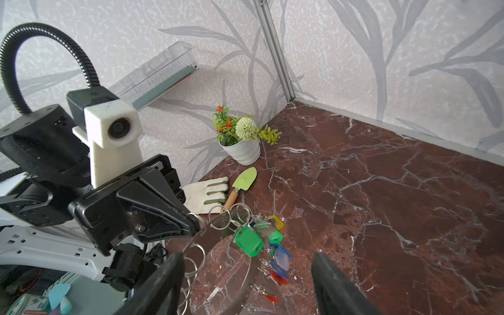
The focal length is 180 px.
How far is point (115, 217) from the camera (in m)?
0.18
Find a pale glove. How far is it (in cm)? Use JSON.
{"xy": [205, 195], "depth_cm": 62.8}
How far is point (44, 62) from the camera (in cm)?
47.0
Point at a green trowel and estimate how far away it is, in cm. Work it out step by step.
Position in the image: (242, 184)
Edges: (224, 207), (254, 167)
Size in pixels = sqrt((254 - 224)^2 + (207 - 167)^2) = 50 px
True size ≈ 16.2 cm
Depth = focal length * true size / size in pixels = 180 * 16.2 / 50 = 58.3 cm
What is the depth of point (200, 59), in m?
0.63
